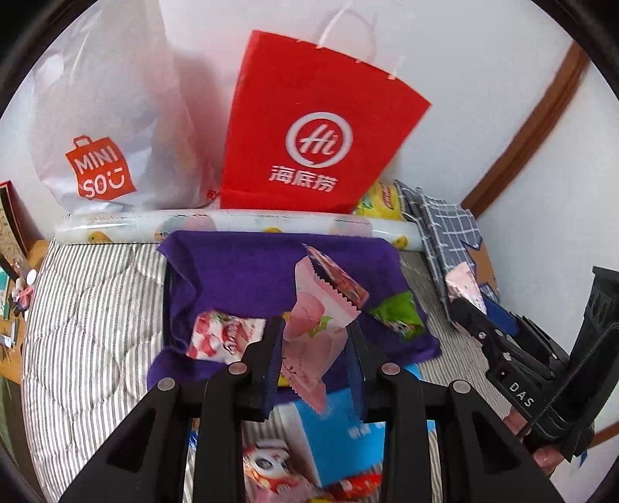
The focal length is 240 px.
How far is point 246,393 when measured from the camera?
66 millimetres

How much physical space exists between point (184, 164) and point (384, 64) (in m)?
0.34

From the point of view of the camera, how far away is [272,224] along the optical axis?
312 millimetres

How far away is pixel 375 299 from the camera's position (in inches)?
13.74

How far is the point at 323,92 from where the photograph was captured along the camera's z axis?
22.0 cm

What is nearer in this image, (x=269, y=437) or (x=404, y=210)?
(x=269, y=437)

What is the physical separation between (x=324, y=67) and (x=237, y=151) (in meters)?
0.15

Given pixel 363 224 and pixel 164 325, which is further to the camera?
pixel 363 224

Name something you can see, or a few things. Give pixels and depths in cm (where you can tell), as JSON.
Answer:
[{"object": "purple cloth", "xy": [248, 278], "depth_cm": 29.4}, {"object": "pink peach snack pack", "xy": [313, 328], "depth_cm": 11.9}, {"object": "white plastic bag", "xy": [111, 116]}, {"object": "long red stick pack", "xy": [340, 279], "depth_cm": 32.8}, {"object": "green bag", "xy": [399, 315], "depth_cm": 29.2}, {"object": "striped bed", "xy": [93, 310]}]

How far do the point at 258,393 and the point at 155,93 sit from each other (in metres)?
0.27

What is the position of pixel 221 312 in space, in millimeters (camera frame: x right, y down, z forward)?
(-106, 56, 255)

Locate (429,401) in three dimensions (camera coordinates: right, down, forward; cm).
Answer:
(3.6, 4.4, 6.0)

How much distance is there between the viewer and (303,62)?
18.4 cm

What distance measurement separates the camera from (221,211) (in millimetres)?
286

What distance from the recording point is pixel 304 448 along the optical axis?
0.16 meters

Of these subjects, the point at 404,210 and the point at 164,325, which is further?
the point at 404,210

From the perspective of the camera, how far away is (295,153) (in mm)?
290

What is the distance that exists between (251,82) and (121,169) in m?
0.18
